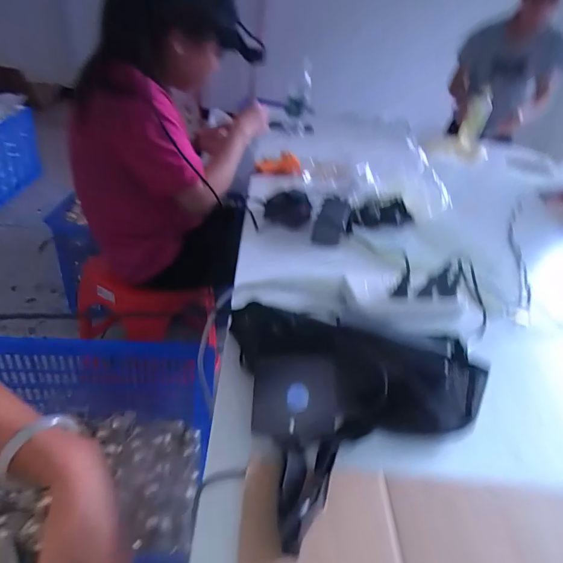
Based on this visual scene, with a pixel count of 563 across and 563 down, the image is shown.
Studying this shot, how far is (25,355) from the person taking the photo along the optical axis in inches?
35.23

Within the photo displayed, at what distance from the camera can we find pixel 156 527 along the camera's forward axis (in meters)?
0.782

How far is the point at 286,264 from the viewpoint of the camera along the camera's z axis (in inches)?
31.81

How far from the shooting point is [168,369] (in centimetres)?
100.0

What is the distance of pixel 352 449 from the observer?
38.4 cm

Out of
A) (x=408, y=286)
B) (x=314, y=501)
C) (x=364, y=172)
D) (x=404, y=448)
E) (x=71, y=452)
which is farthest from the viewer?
(x=364, y=172)

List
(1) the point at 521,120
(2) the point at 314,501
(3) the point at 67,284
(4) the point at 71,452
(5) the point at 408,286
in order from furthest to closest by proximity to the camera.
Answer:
(1) the point at 521,120 → (3) the point at 67,284 → (5) the point at 408,286 → (4) the point at 71,452 → (2) the point at 314,501

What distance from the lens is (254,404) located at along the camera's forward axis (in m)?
0.390

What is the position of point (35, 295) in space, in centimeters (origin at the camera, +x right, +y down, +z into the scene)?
(-103.6, 6.0, 160.7)

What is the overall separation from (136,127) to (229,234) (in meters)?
0.331

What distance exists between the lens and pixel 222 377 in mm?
414

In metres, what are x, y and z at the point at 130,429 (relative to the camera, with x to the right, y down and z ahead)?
(-0.383, 0.375, 0.967)

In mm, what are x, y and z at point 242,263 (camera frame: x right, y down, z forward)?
(-84, -39, 825)

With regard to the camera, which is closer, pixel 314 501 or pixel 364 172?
pixel 314 501

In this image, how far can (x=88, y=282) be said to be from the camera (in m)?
1.464

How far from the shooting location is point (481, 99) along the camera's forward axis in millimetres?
1788

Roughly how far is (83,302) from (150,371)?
72.9cm

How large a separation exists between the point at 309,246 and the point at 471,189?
1.384 m

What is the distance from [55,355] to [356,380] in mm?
812

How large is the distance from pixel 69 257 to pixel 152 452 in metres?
0.916

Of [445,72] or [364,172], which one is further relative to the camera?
[445,72]

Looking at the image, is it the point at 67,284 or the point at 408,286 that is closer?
the point at 408,286

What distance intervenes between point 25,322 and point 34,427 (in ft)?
5.225
